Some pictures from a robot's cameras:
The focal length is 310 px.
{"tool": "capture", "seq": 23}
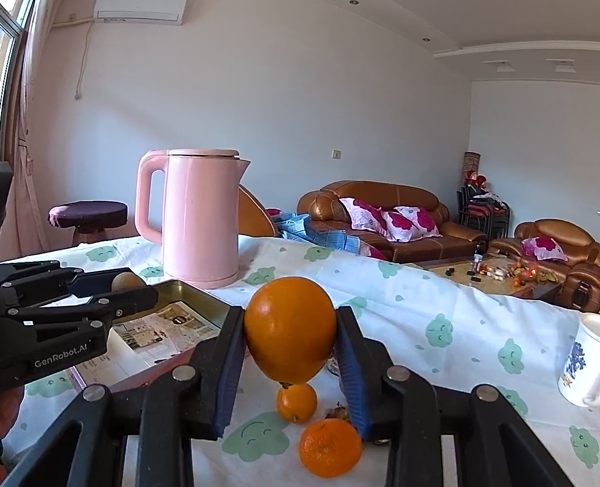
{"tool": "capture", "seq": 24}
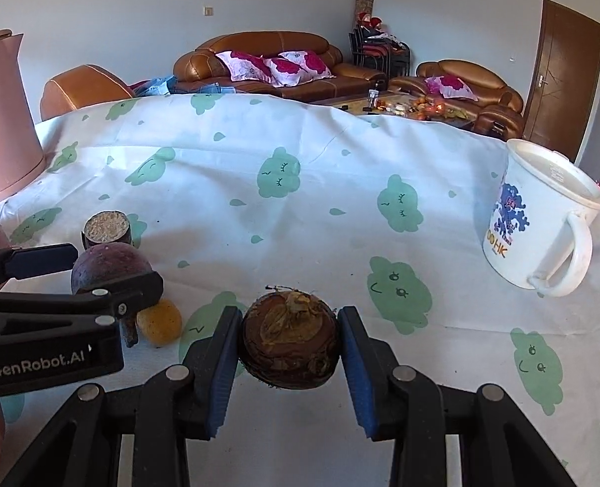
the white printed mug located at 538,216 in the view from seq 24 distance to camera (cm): 16.6
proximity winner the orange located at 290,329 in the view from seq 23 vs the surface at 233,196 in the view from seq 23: orange located at 290,329 in the view from seq 23
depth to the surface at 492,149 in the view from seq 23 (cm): 373.4
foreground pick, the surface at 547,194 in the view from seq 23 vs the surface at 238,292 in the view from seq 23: surface at 238,292 in the view from seq 23
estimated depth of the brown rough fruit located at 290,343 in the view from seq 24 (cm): 10.0
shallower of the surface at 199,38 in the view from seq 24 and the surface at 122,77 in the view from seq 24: surface at 122,77 in the view from seq 24
